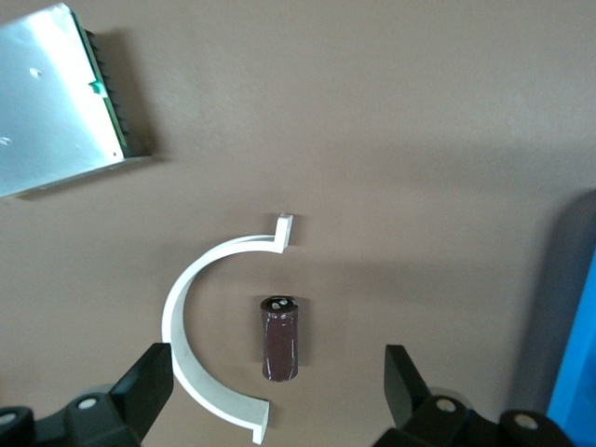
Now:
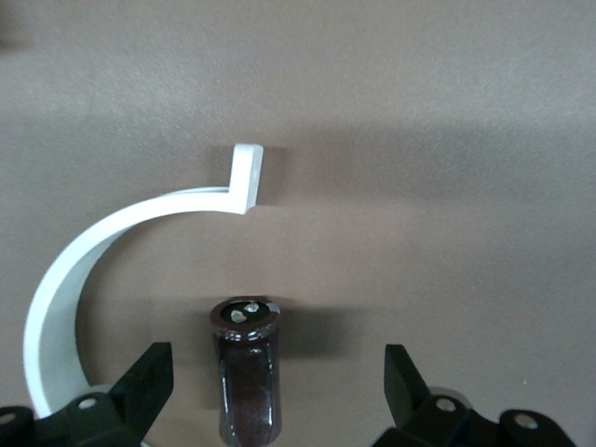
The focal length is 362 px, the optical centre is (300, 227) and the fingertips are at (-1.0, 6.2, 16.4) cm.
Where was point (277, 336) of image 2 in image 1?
[297, 318]
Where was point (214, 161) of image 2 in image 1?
[266, 221]
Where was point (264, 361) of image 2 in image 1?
[290, 331]
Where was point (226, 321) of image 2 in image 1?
[269, 308]
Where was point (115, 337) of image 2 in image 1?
[205, 317]
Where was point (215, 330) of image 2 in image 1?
[263, 312]
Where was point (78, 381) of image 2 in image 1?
[184, 345]
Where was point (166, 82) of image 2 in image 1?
[239, 180]
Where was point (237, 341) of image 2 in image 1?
[274, 318]
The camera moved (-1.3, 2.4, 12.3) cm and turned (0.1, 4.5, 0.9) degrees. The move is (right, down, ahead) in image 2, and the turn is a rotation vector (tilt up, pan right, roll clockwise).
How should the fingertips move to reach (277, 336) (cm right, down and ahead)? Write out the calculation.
In image 1: (297, 318)
Lens distortion: small
Corrected for the turn = (297, 318) rotated by (-0.1, -4.5, -0.9) degrees = (270, 319)
Disparity in y = 319 - 336 = -17 px
Pixels from centre = 319 - 227 = 92 px
Depth = (focal length * move down - pixels from centre * move ahead) / disparity = (362 * 2.4 - 92 * 12.3) / (-17) = (868.8 - 1131.6) / (-17) = -262.8 / (-17) = 15.5 cm
Right of the camera = (x - centre x) * depth / focal length = (277 - 300) * 15.5 / 362 = -1.0 cm
Down from the camera = (y - centre y) * depth / focal length = (336 - 227) * 15.5 / 362 = 4.7 cm
From the fingertips = (right, down, depth) - fingertips = (-1.0, 4.7, 15.5) - (-1.0, 6.2, 16.4) = (0.0, -1.5, -0.9) cm
Between the fingers? maybe
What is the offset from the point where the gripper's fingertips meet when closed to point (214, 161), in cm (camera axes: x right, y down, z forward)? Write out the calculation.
In image 1: (266, 221)
Lens distortion: small
Corrected for the turn = (266, 221) rotated by (-0.1, -4.5, -0.9) degrees = (237, 222)
Disparity in y = 222 - 161 = 61 px
Pixels from centre = 222 - 227 = -5 px
Depth = (focal length * move down - pixels from centre * move ahead) / disparity = (362 * 2.4 - (-5) * 12.3) / 61 = (868.8 - (-61.5)) / 61 = 930.3 / 61 = 15.3 cm
Right of the camera = (x - centre x) * depth / focal length = (214 - 300) * 15.3 / 362 = -3.6 cm
Down from the camera = (y - centre y) * depth / focal length = (161 - 227) * 15.3 / 362 = -2.8 cm
From the fingertips = (right, down, depth) - fingertips = (-3.6, -2.8, 15.3) - (-1.0, 6.2, 16.4) = (-2.6, -9.0, -1.1) cm
Between the fingers? no
